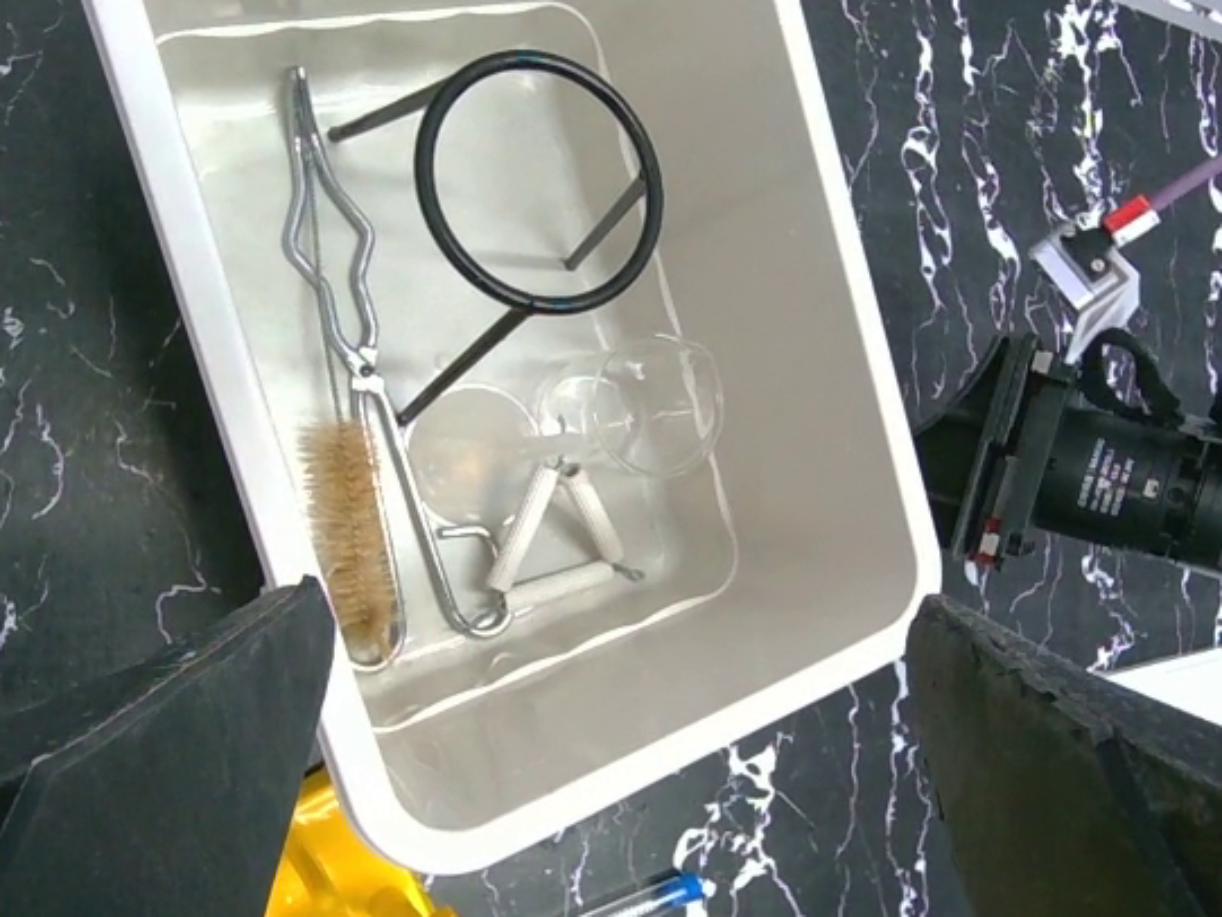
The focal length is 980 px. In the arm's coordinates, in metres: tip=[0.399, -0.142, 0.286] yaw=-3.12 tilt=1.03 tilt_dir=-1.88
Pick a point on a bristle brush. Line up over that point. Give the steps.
Bristle brush: pixel (348, 525)
Going straight down, the gripper lands at: (295, 572)
Error right in the image ≈ 0.017 m
Error up in the image ≈ 0.019 m
Image right, in the arm's axes = (cos(yaw), sin(yaw)) = (cos(-3.12), sin(-3.12)) = (-1.000, -0.022)
Image up, in the arm's axes = (-sin(yaw), cos(yaw)) = (0.022, -1.000)
Move = error right * image right + error up * image up = 0.017 * (-1.000, -0.022) + 0.019 * (0.022, -1.000) = (-0.017, -0.019) m
New position = tip + move = (0.399, -0.142) + (-0.017, -0.019) = (0.382, -0.161) m
Distance to move = sqrt((-0.017)^2 + (-0.019)^2) = 0.025 m
Lined up to begin with (within 0.02 m)? 0.025 >= 0.02, so no
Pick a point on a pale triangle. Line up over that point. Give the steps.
Pale triangle: pixel (556, 547)
Going straight down, the gripper lands at: (295, 572)
Error right in the image ≈ 0.110 m
Error up in the image ≈ 0.011 m
Image right, in the arm's axes = (cos(yaw), sin(yaw)) = (cos(-3.12), sin(-3.12)) = (-1.000, -0.022)
Image up, in the arm's axes = (-sin(yaw), cos(yaw)) = (0.022, -1.000)
Move = error right * image right + error up * image up = 0.110 * (-1.000, -0.022) + 0.011 * (0.022, -1.000) = (-0.110, -0.013) m
New position = tip + move = (0.399, -0.142) + (-0.110, -0.013) = (0.289, -0.155) m
Distance to move = sqrt((-0.110)^2 + (-0.013)^2) = 0.111 m
Lined up to begin with (within 0.02 m)? 0.111 >= 0.02, so no
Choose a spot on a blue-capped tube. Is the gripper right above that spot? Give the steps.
Blue-capped tube: pixel (617, 915)
Going straight down, the gripper lands at: (295, 572)
Error right in the image ≈ 0.143 m
Error up in the image ≈ -0.155 m
Image right, in the arm's axes = (cos(yaw), sin(yaw)) = (cos(-3.12), sin(-3.12)) = (-1.000, -0.022)
Image up, in the arm's axes = (-sin(yaw), cos(yaw)) = (0.022, -1.000)
Move = error right * image right + error up * image up = 0.143 * (-1.000, -0.022) + (-0.155) * (0.022, -1.000) = (-0.146, 0.152) m
New position = tip + move = (0.399, -0.142) + (-0.146, 0.152) = (0.253, 0.010) m
Distance to move = sqrt((-0.146)^2 + 0.152^2) = 0.211 m
Lined up (within 0.02 m)? 0.211 >= 0.02, so no
